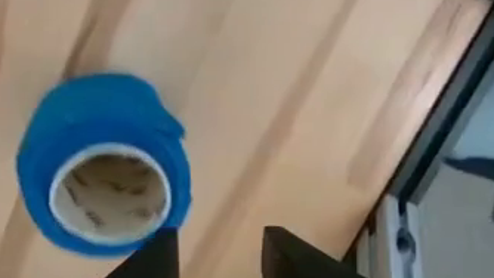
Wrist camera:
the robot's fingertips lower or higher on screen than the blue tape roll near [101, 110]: lower
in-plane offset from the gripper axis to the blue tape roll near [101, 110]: left 3.3 centimeters / up 2.4 centimeters
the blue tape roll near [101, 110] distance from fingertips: 5.6 centimeters
